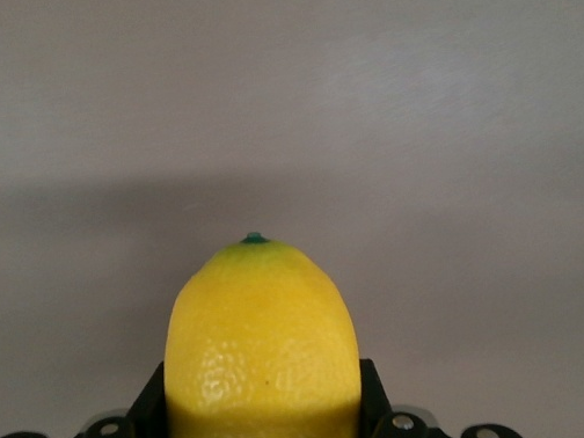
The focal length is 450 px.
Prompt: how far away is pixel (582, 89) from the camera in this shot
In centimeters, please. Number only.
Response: 24.3

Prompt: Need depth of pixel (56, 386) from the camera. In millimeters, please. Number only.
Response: 273

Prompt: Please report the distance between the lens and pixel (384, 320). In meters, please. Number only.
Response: 0.265

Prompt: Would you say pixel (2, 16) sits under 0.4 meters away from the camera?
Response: Yes

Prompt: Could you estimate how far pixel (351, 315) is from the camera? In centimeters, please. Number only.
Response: 26.5

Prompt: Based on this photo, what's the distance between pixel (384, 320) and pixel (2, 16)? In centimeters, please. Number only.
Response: 27.0

